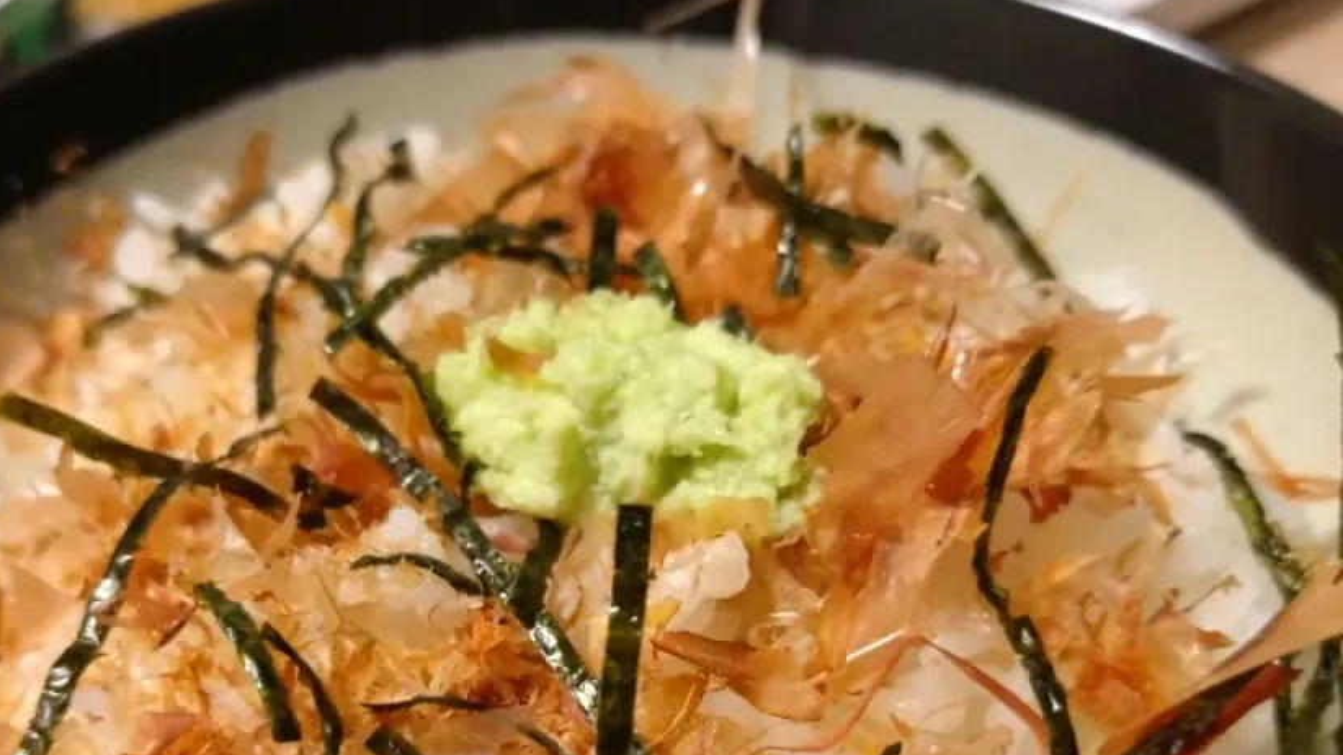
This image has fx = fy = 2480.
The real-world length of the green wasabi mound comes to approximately 30 mm.
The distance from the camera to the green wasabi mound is 201 mm.
